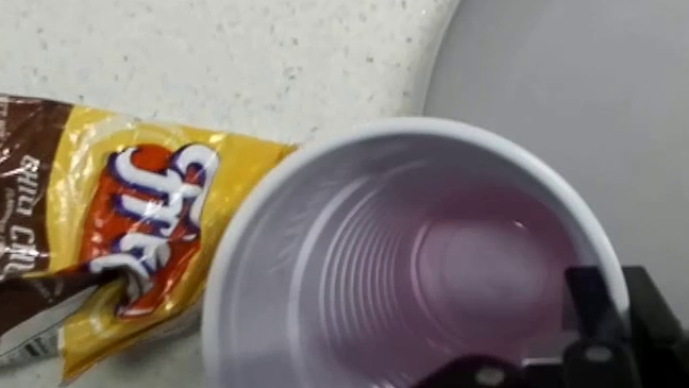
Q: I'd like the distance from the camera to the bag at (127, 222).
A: 30.4 centimeters
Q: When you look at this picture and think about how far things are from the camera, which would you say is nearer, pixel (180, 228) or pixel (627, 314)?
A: pixel (627, 314)
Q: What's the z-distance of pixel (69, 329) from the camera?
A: 29.8 centimeters
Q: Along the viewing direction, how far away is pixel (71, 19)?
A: 33.5 centimeters
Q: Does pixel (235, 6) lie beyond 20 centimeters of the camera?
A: yes
